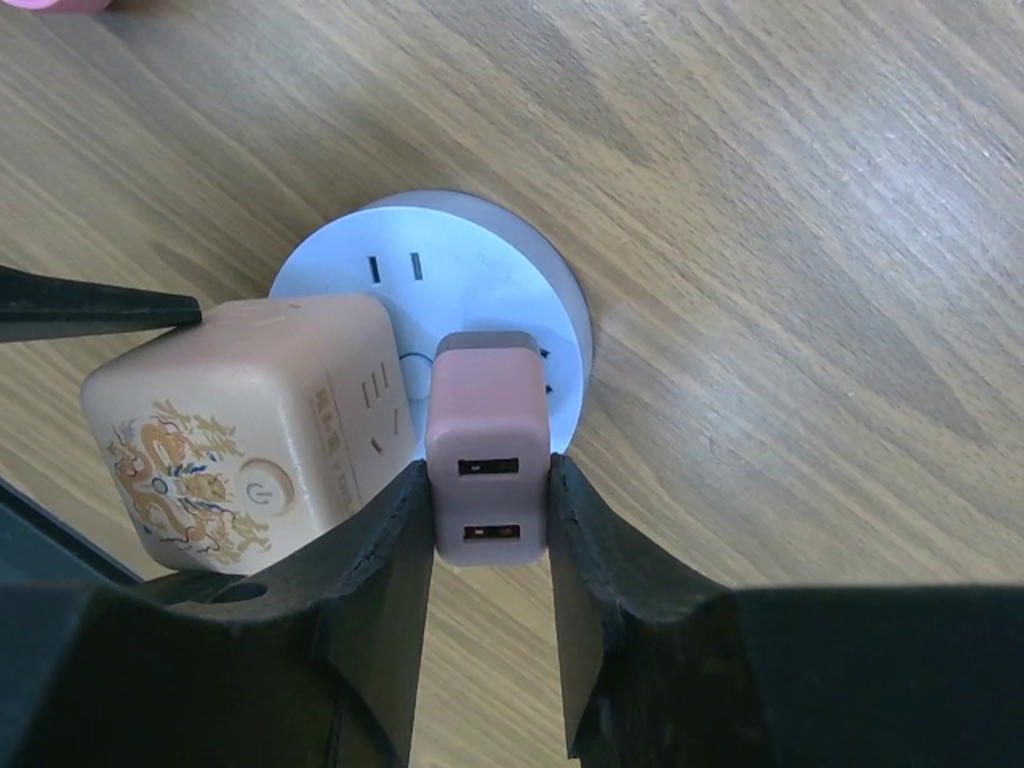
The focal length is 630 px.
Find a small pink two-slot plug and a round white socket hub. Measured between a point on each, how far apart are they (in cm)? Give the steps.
Small pink two-slot plug: pixel (488, 431), depth ~ 12.6 cm
Round white socket hub: pixel (450, 260), depth ~ 17.2 cm
Difference across the image ~ 4.5 cm
Depth difference = 17.2 - 12.6 = 4.6 cm
Distance = sqrt(difference across the image**2 + depth difference**2) = sqrt(4.5**2 + 4.6**2) = 6.4 cm
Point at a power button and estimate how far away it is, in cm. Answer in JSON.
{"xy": [264, 484], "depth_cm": 13.9}
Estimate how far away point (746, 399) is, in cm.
20.0
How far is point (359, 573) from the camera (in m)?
0.081
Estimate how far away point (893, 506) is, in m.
0.204
